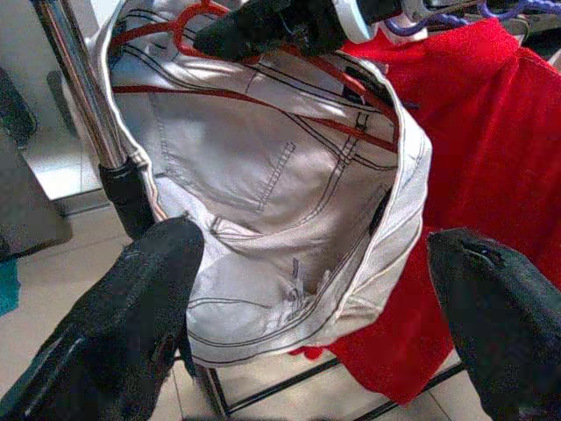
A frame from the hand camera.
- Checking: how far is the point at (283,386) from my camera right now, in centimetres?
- Its depth is about 85.6 centimetres.
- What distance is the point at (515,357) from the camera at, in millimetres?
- The depth is 67 millimetres.
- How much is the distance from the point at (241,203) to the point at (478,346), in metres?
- About 0.359 metres apart.
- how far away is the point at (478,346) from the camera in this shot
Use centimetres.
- The depth is 7.8 centimetres.
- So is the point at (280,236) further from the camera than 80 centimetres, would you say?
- no
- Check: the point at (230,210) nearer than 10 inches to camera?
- no
